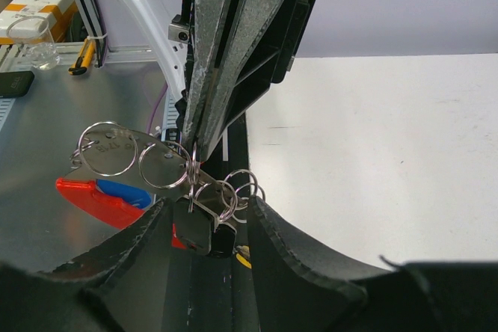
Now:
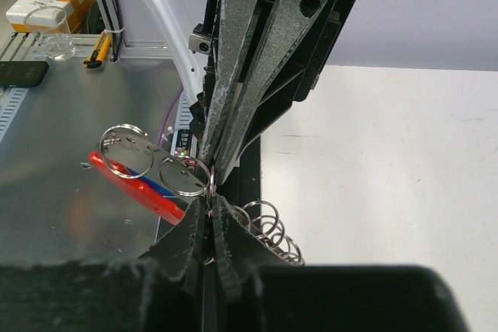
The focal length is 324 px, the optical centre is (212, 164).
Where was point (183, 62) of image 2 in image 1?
[166, 61]
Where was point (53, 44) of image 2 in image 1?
[37, 53]
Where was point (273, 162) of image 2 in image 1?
[260, 154]
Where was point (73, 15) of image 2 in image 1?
[56, 26]
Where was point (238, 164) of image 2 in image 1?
[226, 158]
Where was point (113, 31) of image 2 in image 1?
[96, 37]
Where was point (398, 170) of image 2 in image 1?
[382, 153]
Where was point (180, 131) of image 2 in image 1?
[168, 130]
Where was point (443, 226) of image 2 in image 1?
[427, 203]
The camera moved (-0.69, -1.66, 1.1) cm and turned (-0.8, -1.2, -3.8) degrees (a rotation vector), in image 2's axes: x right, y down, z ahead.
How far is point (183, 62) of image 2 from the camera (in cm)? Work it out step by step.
In image 1: (166, 61)
Lens distortion: small
With the camera's turn undone = (166, 61) rotated by (0.8, 1.2, 3.8) degrees = (180, 54)
Shift in y = 54 - 62 = -8 px, too small to triangulate
Depth by eye: about 46.2 cm
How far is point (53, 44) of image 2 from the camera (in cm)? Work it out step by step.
In image 1: (37, 53)
Lens distortion: small
With the camera's turn undone = (37, 53) rotated by (0.8, 1.2, 3.8) degrees = (53, 38)
Shift in y = 38 - 44 = -6 px, too small to triangulate
Depth by eye: about 74.4 cm
